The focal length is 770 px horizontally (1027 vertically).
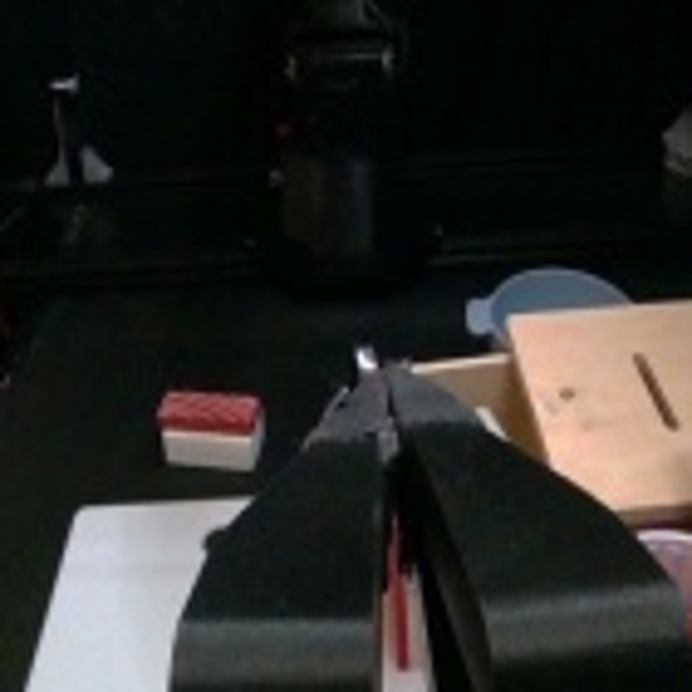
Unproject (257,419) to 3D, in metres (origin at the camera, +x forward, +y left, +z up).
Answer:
(0.583, 0.067, -0.041)

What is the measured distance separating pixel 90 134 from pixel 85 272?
223 millimetres

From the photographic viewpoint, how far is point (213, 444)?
57.6cm

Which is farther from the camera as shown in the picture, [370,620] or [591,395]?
[591,395]

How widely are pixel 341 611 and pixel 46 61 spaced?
3.031ft

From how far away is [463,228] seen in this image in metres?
0.831

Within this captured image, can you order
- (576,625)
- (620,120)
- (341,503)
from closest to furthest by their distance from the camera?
(576,625) < (341,503) < (620,120)

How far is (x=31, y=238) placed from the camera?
2.722 ft

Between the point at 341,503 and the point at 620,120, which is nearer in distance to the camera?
the point at 341,503

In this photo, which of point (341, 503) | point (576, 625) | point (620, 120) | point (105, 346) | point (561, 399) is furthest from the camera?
point (620, 120)

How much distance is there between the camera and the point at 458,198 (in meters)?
0.881

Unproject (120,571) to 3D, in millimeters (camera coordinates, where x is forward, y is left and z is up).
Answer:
(513, 150, -112)

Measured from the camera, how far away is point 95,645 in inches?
18.64

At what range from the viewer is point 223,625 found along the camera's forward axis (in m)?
0.075

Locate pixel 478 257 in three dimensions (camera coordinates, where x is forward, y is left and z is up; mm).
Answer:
(785, -136, 68)

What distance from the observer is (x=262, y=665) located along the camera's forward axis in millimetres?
72

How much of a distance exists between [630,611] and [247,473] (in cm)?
51.6

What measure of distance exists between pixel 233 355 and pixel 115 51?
0.379 meters

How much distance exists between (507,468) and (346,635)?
35 millimetres

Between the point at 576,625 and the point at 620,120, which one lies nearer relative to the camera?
the point at 576,625

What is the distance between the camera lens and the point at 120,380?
0.656 m

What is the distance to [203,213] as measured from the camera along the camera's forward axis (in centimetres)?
86.3
